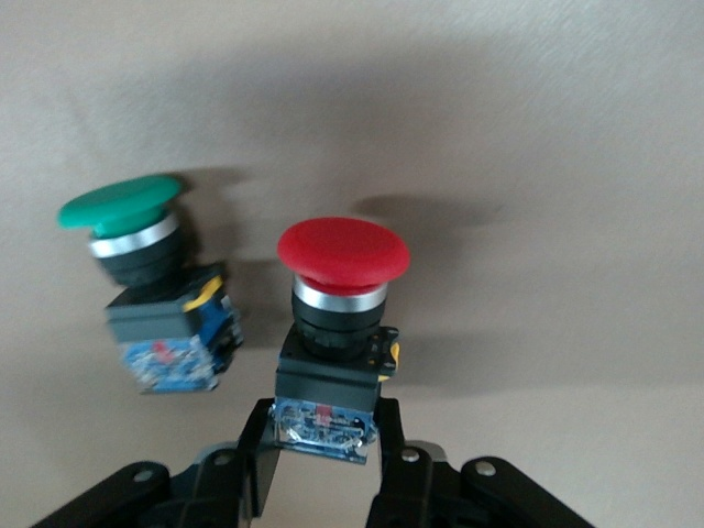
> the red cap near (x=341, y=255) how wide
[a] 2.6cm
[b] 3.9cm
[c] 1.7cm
b
